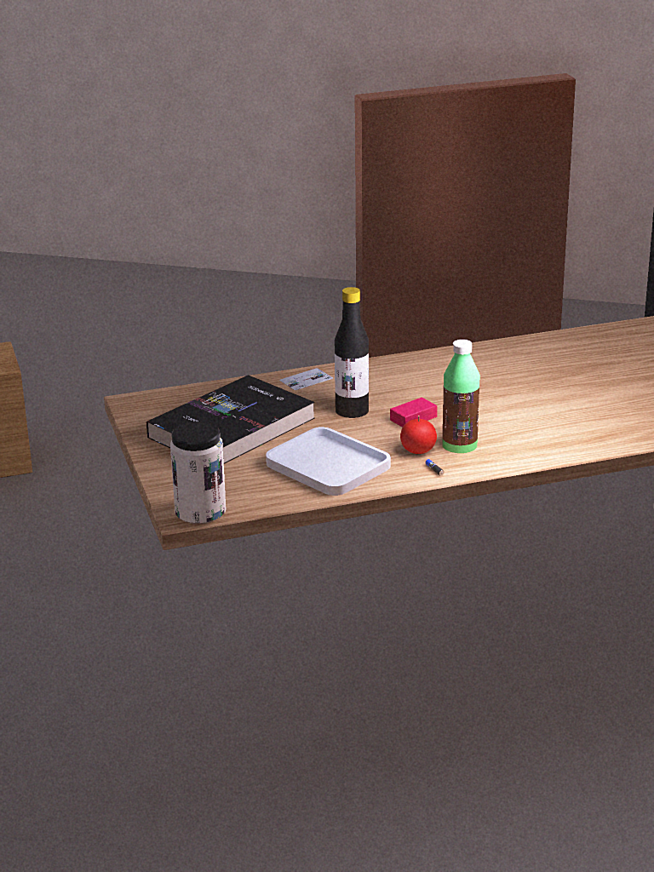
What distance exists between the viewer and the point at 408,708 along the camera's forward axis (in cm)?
328.2

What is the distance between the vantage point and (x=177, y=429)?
244.7cm

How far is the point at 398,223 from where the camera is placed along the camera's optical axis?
173.12 inches

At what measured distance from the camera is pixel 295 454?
2.669 meters

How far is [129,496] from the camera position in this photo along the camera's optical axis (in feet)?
13.385

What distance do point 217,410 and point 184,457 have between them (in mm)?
347

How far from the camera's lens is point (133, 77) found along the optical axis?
5.209m

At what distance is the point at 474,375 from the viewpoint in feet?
8.578

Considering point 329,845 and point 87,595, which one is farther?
point 87,595

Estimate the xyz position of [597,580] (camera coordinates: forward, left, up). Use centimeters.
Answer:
(369.7, -63.4, -33.8)

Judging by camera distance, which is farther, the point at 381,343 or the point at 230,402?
the point at 381,343

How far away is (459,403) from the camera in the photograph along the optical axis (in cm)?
262.5

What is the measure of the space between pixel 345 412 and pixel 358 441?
12.6 centimetres

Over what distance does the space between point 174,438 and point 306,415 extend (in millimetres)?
403

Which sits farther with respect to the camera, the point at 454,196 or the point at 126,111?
the point at 126,111

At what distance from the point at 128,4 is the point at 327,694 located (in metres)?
2.704

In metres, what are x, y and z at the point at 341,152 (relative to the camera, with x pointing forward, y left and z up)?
(5.146, -0.049, 0.927)
